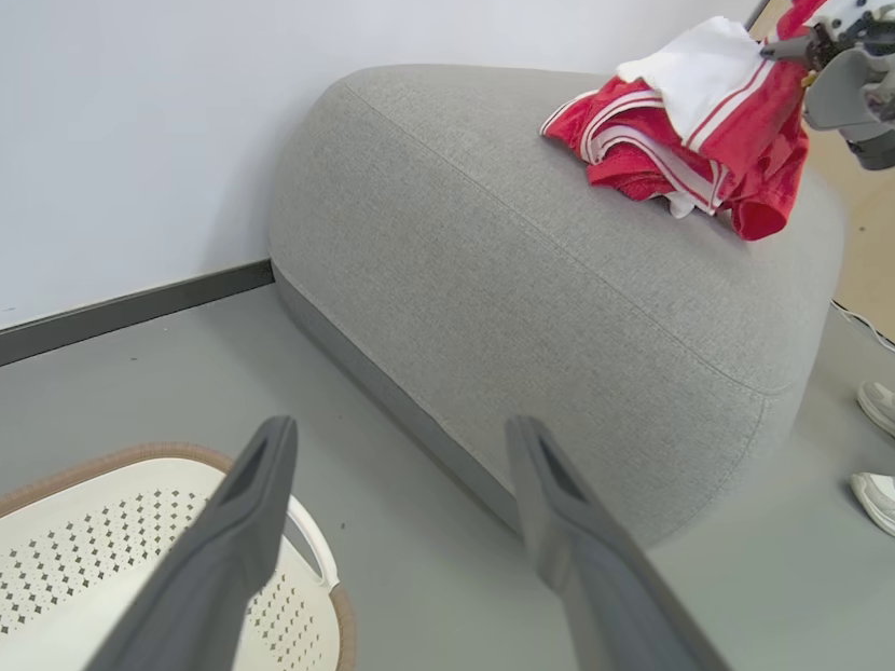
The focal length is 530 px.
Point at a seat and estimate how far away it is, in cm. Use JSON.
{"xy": [531, 275], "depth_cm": 43.2}
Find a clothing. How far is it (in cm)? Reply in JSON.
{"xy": [693, 134], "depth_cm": 39.5}
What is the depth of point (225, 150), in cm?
55.2
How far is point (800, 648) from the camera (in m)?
0.636
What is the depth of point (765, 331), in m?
0.408
